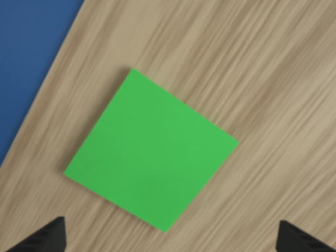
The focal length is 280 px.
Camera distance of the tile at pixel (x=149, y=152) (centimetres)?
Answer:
19.7 cm
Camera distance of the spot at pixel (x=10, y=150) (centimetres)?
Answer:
19.5 cm
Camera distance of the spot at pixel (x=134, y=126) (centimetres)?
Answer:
19.1 cm
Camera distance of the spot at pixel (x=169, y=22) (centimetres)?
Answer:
17.9 cm
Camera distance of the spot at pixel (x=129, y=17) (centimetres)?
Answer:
17.6 cm
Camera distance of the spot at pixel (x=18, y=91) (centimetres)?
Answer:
18.6 cm
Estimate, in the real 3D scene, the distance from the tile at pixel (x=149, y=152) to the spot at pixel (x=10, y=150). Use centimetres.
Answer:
9.9 cm
